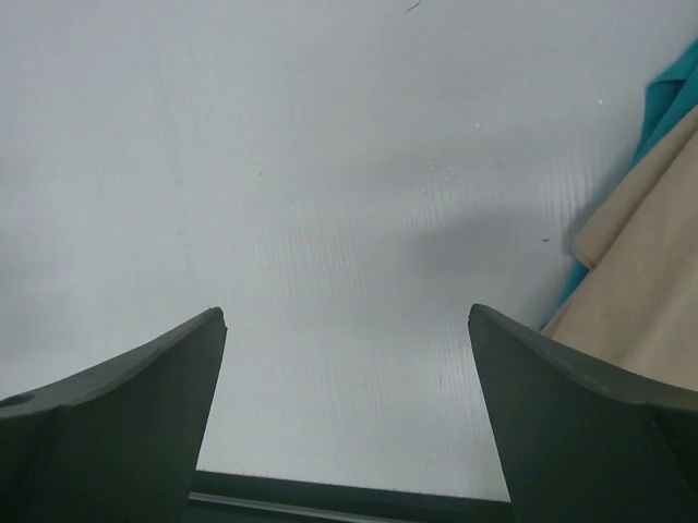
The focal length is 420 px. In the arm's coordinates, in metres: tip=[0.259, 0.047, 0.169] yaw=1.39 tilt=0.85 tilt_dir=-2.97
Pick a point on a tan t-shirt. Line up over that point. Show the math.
Tan t-shirt: at (654, 283)
Going straight down, the gripper lands at: (438, 267)
Offset right in the picture ≈ 0.127 m
Offset up in the picture ≈ -0.001 m
Picture right, in the arm's axes = (cos(yaw), sin(yaw)) = (cos(1.39), sin(1.39)) = (0.180, 0.984)
Picture up, in the arm's axes = (-sin(yaw), cos(yaw)) = (-0.984, 0.180)
Move = offset right × picture right + offset up × picture up = 0.127 × (0.180, 0.984) + (-0.001) × (-0.984, 0.180) = (0.024, 0.125) m
Goal = tip + move = (0.259, 0.047) + (0.024, 0.125) = (0.283, 0.172) m
Length of the move = √(0.024² + 0.125²) = 0.127 m
Lined up already (within 0.02 m)? 0.127 ≥ 0.02, so no
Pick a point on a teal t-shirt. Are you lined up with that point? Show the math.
Teal t-shirt: at (674, 104)
Going straight down, the gripper lands at: (438, 267)
Offset right in the picture ≈ 0.134 m
Offset up in the picture ≈ 0.099 m
Picture right, in the arm's axes = (cos(yaw), sin(yaw)) = (cos(1.39), sin(1.39)) = (0.180, 0.984)
Picture up, in the arm's axes = (-sin(yaw), cos(yaw)) = (-0.984, 0.180)
Move = offset right × picture right + offset up × picture up = 0.134 × (0.180, 0.984) + 0.099 × (-0.984, 0.180) = (-0.073, 0.150) m
Goal = tip + move = (0.259, 0.047) + (-0.073, 0.150) = (0.186, 0.197) m
Length of the move = √((-0.073)² + 0.150²) = 0.167 m
Lined up (within 0.02 m)? 0.167 ≥ 0.02, so no
